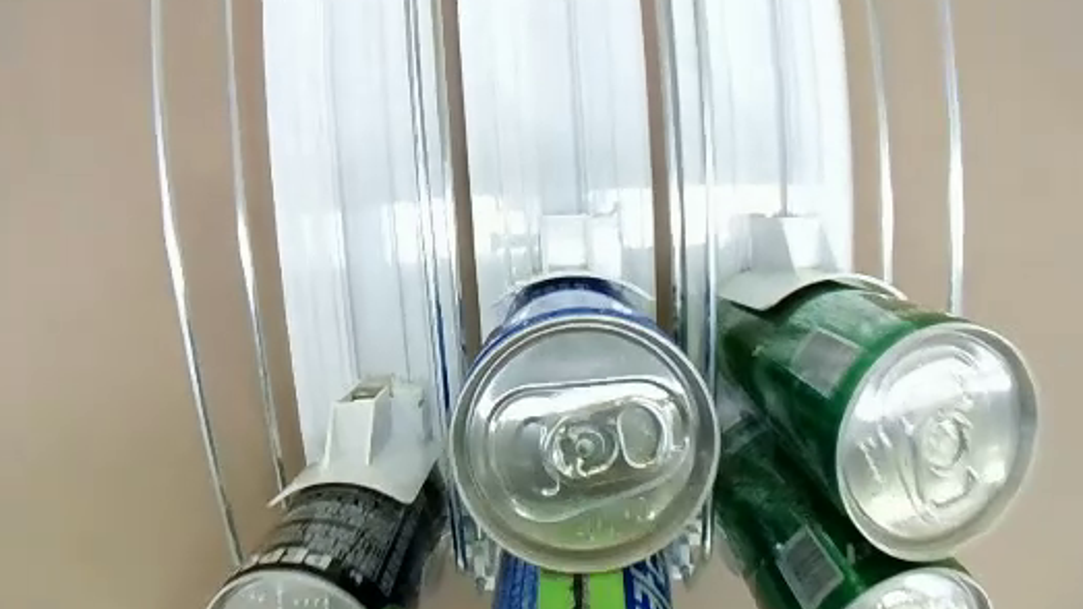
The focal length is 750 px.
### If a person has spotted the green can at (903, 404), is looking leftward in the picture the right advice for finding the blue can at (587, 442)?
yes

### Suppose the image is rotated so its left edge becomes the top edge. Would the green can at (903, 404) be above or below the blue can at (587, 442)?
below

